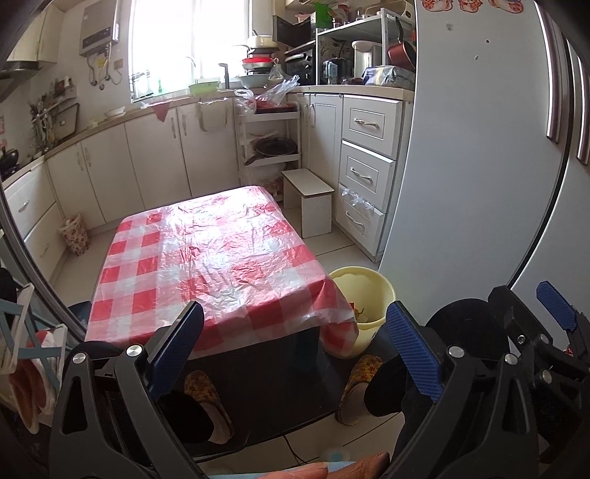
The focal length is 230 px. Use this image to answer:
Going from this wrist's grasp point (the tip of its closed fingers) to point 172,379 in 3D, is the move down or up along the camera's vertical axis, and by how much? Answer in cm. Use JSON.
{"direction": "down", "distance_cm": 2.5}

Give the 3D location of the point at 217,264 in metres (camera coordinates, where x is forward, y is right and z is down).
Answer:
(0.452, -0.158, 0.051)

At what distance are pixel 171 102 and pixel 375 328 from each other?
1.565 metres

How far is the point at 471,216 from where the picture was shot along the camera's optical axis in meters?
0.390

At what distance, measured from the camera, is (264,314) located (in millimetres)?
363

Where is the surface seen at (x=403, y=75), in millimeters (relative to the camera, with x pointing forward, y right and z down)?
(583, 391, -586)

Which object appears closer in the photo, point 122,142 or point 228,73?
point 122,142

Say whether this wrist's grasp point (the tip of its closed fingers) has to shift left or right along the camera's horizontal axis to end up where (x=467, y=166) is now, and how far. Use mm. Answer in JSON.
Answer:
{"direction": "right", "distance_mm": 375}

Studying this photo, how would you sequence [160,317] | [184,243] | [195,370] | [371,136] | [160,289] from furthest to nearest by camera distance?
[371,136] > [195,370] > [184,243] > [160,289] > [160,317]

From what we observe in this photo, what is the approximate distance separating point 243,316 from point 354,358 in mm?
540

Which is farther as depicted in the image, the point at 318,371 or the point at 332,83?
the point at 332,83

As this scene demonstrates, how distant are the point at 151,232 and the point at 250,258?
32.4 centimetres

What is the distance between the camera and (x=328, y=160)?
3.758 feet

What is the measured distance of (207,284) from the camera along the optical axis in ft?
1.328

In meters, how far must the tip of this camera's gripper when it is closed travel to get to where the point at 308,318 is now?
0.254

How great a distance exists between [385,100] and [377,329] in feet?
2.463

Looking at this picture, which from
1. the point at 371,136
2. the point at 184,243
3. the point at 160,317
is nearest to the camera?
the point at 160,317

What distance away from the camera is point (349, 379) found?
0.592m

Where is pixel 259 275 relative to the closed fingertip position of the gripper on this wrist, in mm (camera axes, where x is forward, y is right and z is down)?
(294, -66, 33)

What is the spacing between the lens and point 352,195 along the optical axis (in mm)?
1014

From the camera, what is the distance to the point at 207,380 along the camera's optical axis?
57.1 centimetres

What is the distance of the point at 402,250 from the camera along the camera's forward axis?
62.4cm

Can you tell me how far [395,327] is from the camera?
100 mm

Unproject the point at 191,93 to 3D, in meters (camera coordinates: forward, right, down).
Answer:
(1.183, -0.682, -0.978)

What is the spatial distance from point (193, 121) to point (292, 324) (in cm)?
138.6

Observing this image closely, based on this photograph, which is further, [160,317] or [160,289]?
[160,289]

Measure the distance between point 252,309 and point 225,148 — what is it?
1.336 m
